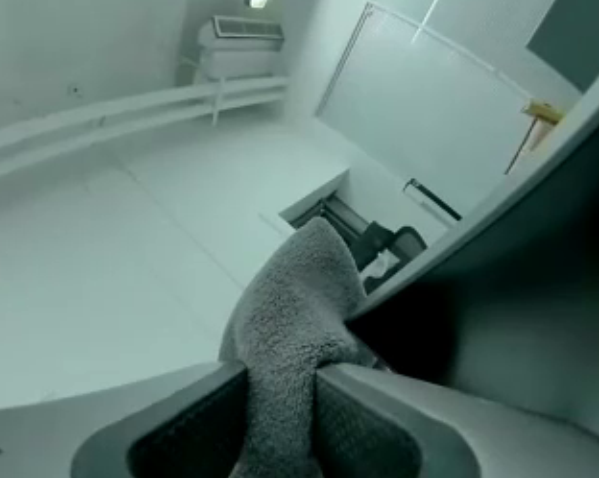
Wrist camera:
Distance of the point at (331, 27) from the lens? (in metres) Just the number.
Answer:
2.24
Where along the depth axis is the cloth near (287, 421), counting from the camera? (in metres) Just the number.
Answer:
0.09
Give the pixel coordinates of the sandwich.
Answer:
not found
